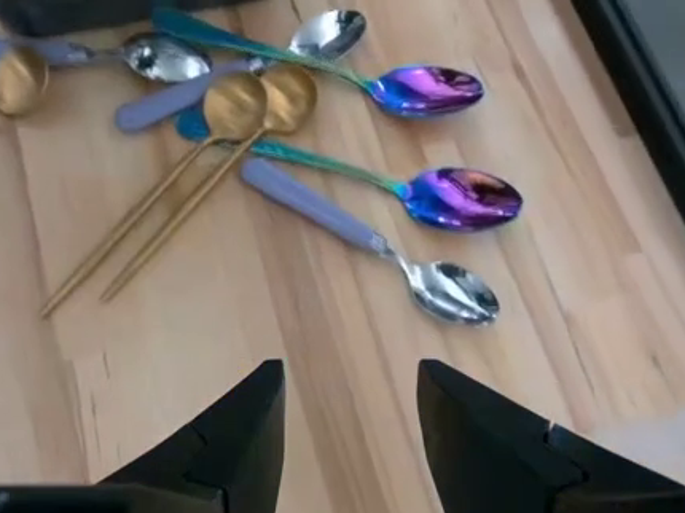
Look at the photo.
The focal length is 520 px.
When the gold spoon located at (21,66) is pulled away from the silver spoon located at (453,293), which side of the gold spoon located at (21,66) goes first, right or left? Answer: left
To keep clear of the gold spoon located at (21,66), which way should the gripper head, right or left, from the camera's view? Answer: right
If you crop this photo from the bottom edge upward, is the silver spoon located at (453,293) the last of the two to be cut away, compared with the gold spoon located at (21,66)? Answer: no
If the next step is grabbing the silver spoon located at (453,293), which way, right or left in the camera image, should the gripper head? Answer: right
